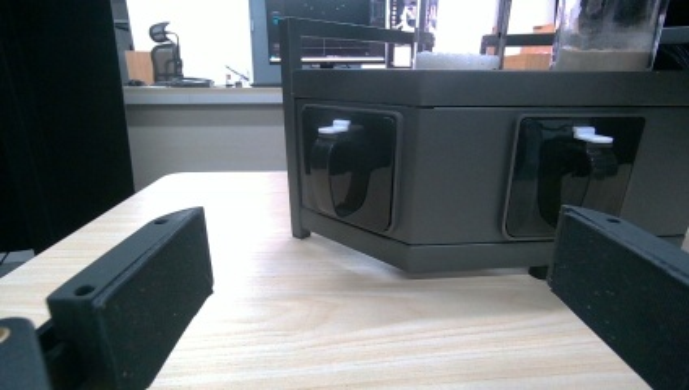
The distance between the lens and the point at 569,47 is 0.278 m.
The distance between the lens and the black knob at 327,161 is 0.277 m.
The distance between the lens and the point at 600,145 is 0.248 m.
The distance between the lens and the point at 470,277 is 0.306 m.
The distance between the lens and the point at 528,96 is 0.256 m.
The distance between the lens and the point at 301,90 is 0.322 m.
